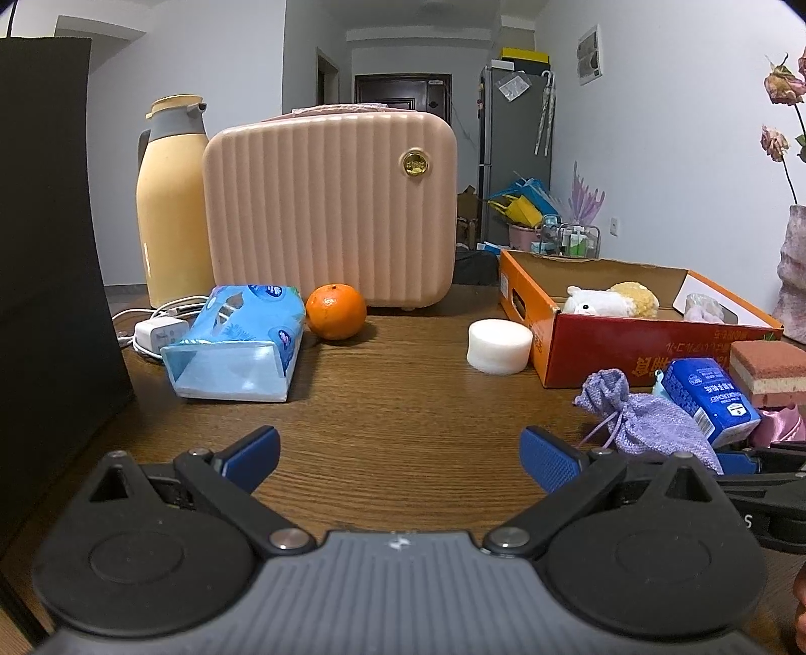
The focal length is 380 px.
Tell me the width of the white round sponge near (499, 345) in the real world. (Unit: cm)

5.7 centimeters

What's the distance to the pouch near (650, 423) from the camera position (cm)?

18.9 centimeters

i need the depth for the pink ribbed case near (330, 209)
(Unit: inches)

15.5 inches

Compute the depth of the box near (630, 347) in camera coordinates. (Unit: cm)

28.3 centimeters

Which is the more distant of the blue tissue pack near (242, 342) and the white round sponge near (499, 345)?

the white round sponge

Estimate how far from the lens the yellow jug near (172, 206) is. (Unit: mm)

413 millimeters

